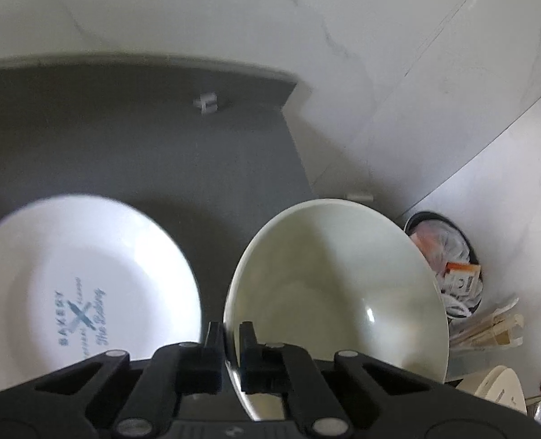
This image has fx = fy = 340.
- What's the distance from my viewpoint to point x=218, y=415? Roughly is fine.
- About 8 inches.
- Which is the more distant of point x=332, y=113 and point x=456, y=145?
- Point x=456, y=145 is the more distant one.
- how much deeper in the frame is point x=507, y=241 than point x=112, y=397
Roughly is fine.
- I'd say 22 inches.
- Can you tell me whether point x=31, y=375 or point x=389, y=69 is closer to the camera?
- Point x=31, y=375 is nearer the lens.
